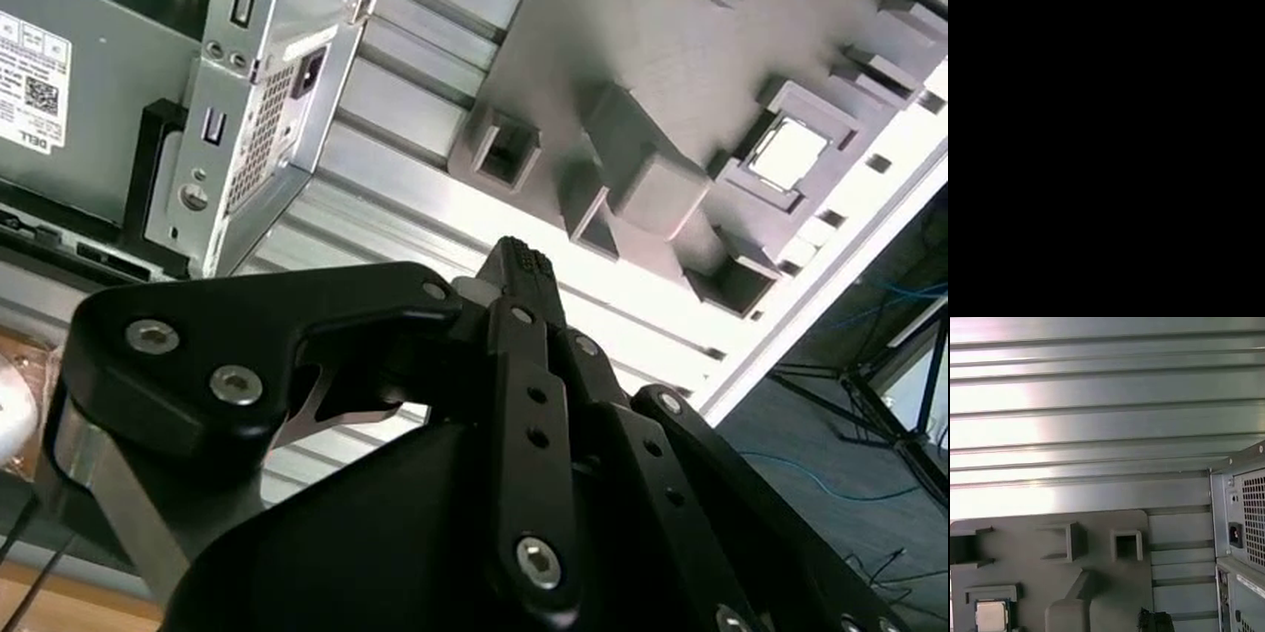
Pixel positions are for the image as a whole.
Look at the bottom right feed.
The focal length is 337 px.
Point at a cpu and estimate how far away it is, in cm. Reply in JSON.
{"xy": [993, 617], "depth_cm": 35.1}
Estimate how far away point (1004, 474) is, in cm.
37.7
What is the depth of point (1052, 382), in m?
0.381
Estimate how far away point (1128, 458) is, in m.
0.381
